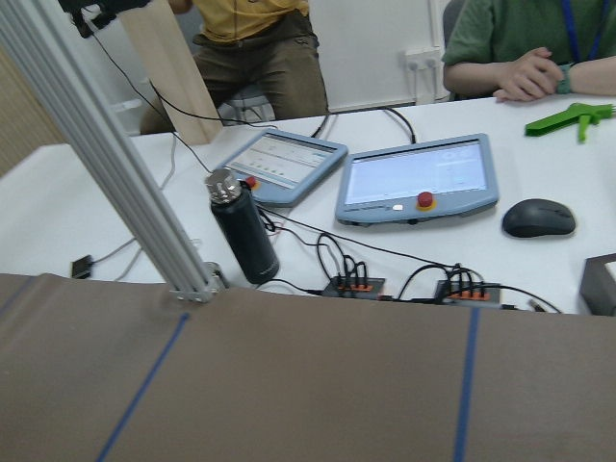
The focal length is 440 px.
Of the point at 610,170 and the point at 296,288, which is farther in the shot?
the point at 610,170

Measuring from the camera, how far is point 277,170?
1.00m

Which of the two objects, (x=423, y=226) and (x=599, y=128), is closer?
(x=423, y=226)

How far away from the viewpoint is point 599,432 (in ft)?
1.35

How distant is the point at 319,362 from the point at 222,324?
15.3 cm

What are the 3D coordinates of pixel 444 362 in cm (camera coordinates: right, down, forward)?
(15.2, 14.9, 49.7)

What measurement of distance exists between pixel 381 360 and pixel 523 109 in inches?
29.00

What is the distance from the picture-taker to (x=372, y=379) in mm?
502

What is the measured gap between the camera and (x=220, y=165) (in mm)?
1084

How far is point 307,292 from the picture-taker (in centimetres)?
71.4

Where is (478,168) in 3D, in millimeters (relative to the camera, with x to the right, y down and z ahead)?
(314, -111, 817)

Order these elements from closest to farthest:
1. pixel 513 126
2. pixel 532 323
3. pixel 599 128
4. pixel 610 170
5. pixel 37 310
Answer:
pixel 532 323 → pixel 37 310 → pixel 610 170 → pixel 599 128 → pixel 513 126

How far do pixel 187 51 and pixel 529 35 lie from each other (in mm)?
778

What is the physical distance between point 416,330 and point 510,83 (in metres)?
0.71

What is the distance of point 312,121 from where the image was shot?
1.17m

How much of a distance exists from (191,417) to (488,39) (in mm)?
1010

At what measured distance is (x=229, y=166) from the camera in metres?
1.06

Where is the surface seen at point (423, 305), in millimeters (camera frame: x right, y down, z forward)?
(145, 96, 557)

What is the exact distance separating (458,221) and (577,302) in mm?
233

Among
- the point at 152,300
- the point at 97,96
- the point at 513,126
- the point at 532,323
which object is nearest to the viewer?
the point at 97,96

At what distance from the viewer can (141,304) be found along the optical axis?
67.3 cm

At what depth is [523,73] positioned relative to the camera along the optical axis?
3.133 feet

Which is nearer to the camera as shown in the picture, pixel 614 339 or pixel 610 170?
pixel 614 339
